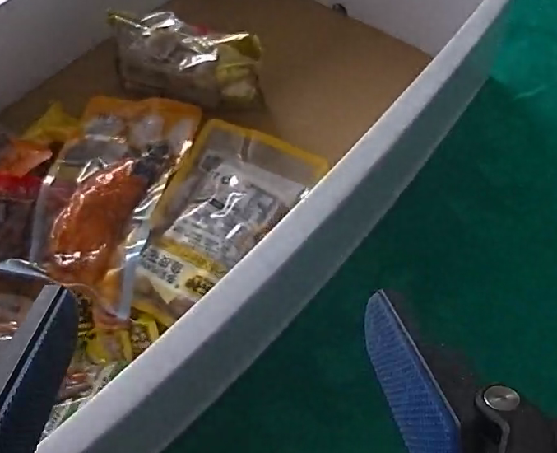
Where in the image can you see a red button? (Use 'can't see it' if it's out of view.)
can't see it

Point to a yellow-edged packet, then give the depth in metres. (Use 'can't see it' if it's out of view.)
(240, 210), 0.31 m

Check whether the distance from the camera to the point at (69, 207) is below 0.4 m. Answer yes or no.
Yes.

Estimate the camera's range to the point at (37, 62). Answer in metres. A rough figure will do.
0.39 m.

